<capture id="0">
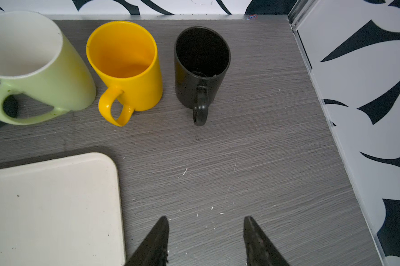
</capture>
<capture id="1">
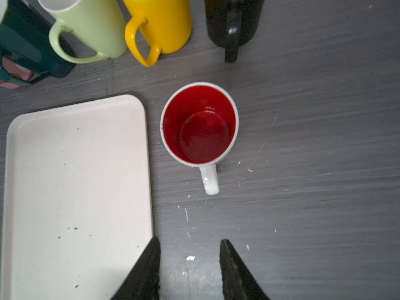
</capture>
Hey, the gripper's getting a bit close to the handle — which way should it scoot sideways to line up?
left
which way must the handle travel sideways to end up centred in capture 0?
right
